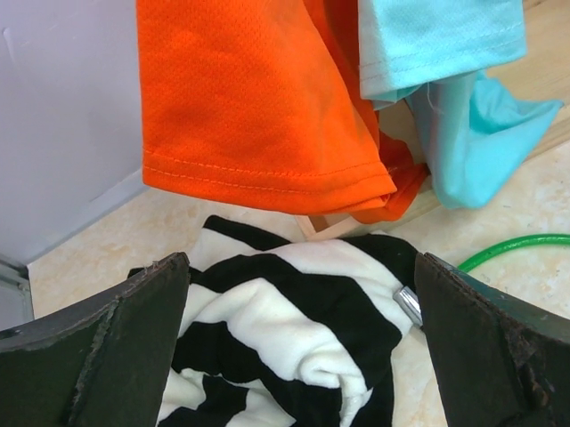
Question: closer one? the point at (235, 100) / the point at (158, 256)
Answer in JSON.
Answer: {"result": "point at (235, 100)"}

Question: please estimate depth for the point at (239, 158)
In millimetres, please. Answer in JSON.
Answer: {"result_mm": 148}

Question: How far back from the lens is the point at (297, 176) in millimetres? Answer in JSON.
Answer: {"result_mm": 156}

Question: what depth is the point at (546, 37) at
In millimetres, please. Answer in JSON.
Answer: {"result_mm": 519}

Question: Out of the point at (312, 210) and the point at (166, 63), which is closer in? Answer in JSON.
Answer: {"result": "point at (166, 63)"}

